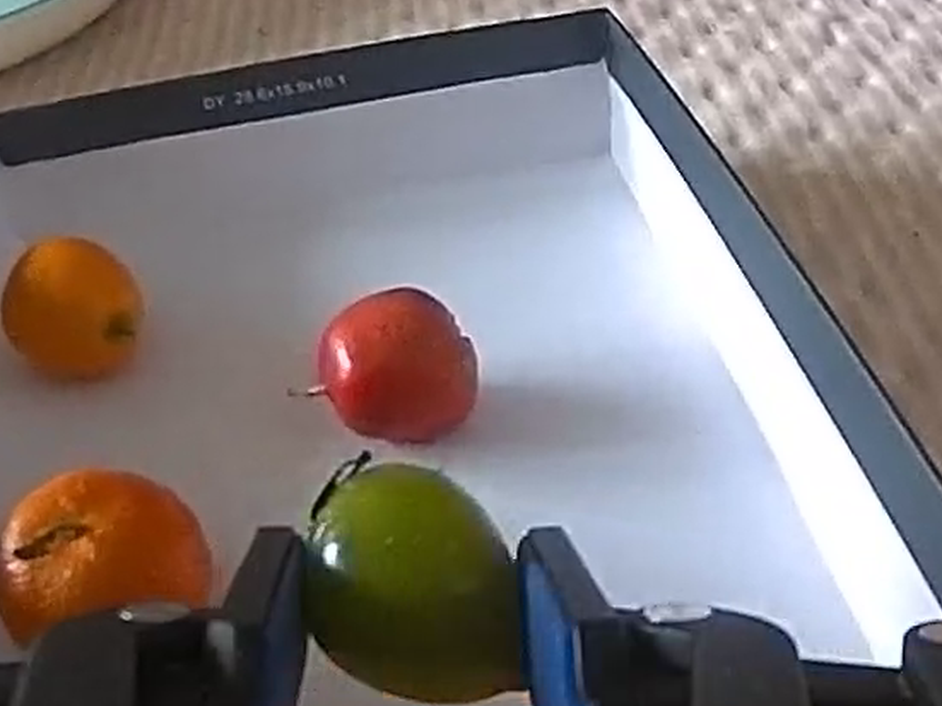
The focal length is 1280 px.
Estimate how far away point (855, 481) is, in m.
0.202
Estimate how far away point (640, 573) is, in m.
0.221
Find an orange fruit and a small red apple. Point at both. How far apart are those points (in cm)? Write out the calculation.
Orange fruit: at (84, 542), depth ≈ 19.9 cm
Small red apple: at (397, 364), depth ≈ 24.1 cm
Difference across the image ≈ 5.7 cm
Depth difference = 24.1 - 19.9 = 4.2 cm
Total distance = sqrt(difference across the image^2 + depth difference^2) = sqrt(5.7^2 + 4.2^2) = 7.1 cm
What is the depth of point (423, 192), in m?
0.336
